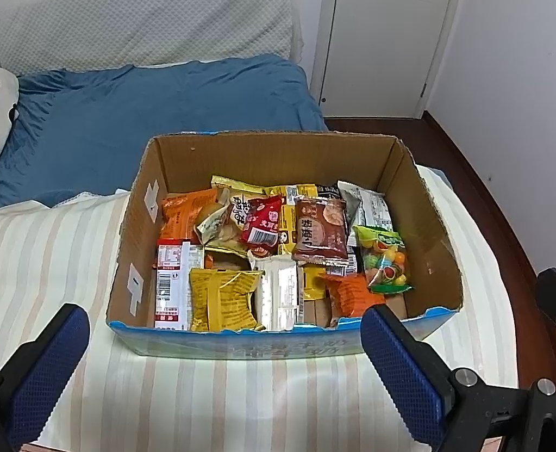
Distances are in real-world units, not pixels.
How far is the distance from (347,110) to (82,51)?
1.64 meters

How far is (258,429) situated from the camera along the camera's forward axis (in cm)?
29.7

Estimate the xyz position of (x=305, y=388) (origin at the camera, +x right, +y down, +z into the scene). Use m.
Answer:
(0.034, 0.171, 0.328)

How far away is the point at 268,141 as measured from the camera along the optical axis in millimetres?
402

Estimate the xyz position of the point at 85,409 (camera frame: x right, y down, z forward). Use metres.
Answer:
(-0.198, 0.203, 0.277)

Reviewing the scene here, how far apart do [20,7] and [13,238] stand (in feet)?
4.63

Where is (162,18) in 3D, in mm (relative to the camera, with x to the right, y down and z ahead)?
(-496, -952, 1253)

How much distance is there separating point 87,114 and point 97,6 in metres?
0.56

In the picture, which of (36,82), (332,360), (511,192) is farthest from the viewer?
(511,192)

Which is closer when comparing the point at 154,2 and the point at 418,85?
the point at 154,2

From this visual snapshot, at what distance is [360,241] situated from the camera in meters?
0.40

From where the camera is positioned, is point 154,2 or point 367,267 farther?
point 154,2

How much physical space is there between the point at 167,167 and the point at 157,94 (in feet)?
3.13

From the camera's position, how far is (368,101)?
2.11 meters

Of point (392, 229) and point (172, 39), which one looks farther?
point (172, 39)

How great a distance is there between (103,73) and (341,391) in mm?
1541

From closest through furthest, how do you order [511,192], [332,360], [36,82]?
[332,360], [36,82], [511,192]

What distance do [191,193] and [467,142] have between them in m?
2.13

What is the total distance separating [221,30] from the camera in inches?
54.27

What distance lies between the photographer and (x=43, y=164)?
894 mm

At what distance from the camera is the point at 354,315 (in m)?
0.34

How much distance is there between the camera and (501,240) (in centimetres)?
168.2

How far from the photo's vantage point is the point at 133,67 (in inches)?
52.10
